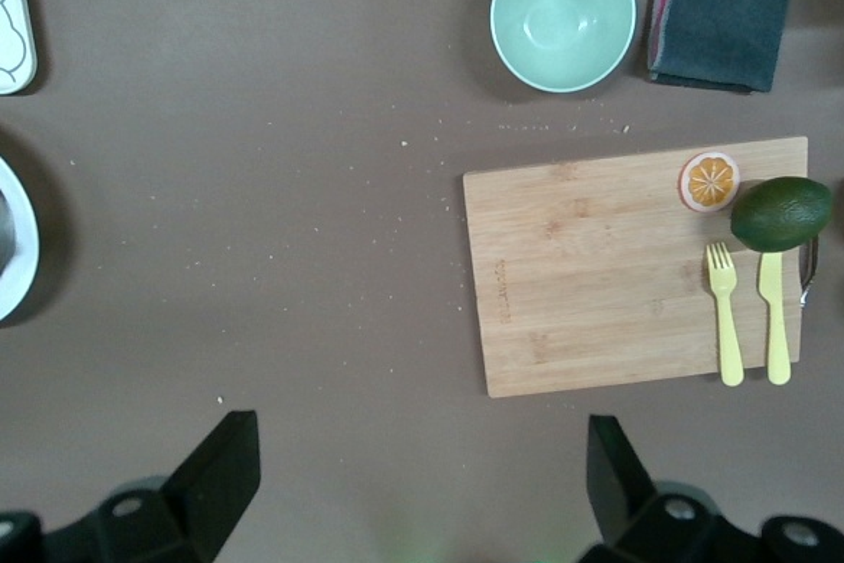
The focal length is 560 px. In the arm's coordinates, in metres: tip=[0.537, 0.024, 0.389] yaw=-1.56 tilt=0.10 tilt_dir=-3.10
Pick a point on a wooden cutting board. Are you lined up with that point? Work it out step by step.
Wooden cutting board: at (587, 247)
Where the gripper would land: (448, 199)
Gap right in the image ≈ 0.135 m
Gap up in the image ≈ -0.047 m
Image right, in the arm's axes = (cos(yaw), sin(yaw)) = (cos(-1.56), sin(-1.56)) = (0.011, -1.000)
Image up, in the arm's axes = (-sin(yaw), cos(yaw)) = (1.000, 0.011)
Move = gap right × image right + gap up × image up = 0.135 × (0.011, -1.000) + (-0.047) × (1.000, 0.011) = (-0.046, -0.136) m
Goal = tip + move = (0.537, 0.024) + (-0.046, -0.136) = (0.491, -0.112) m
Distance to move = √((-0.046)² + (-0.136)²) = 0.144 m
Lined up (within 0.02 m)? 0.144 ≥ 0.02, so no
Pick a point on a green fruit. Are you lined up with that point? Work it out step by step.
Green fruit: at (784, 211)
Where the gripper would land: (448, 199)
Gap right in the image ≈ 0.291 m
Gap up in the image ≈ -0.002 m
Image right, in the arm's axes = (cos(yaw), sin(yaw)) = (cos(-1.56), sin(-1.56)) = (0.011, -1.000)
Image up, in the arm's axes = (-sin(yaw), cos(yaw)) = (1.000, 0.011)
Move = gap right × image right + gap up × image up = 0.291 × (0.011, -1.000) + (-0.002) × (1.000, 0.011) = (0.001, -0.291) m
Goal = tip + move = (0.537, 0.024) + (0.001, -0.291) = (0.538, -0.267) m
Distance to move = √(0.001² + (-0.291)²) = 0.291 m
Lined up (within 0.02 m)? 0.291 ≥ 0.02, so no
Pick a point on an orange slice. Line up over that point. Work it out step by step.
Orange slice: at (710, 178)
Where the gripper would land: (448, 199)
Gap right in the image ≈ 0.248 m
Gap up in the image ≈ 0.020 m
Image right, in the arm's axes = (cos(yaw), sin(yaw)) = (cos(-1.56), sin(-1.56)) = (0.011, -1.000)
Image up, in the arm's axes = (-sin(yaw), cos(yaw)) = (1.000, 0.011)
Move = gap right × image right + gap up × image up = 0.248 × (0.011, -1.000) + 0.020 × (1.000, 0.011) = (0.023, -0.248) m
Goal = tip + move = (0.537, 0.024) + (0.023, -0.248) = (0.560, -0.224) m
Distance to move = √(0.023² + (-0.248)²) = 0.249 m
Already lined up (within 0.02 m)? 0.249 ≥ 0.02, so no
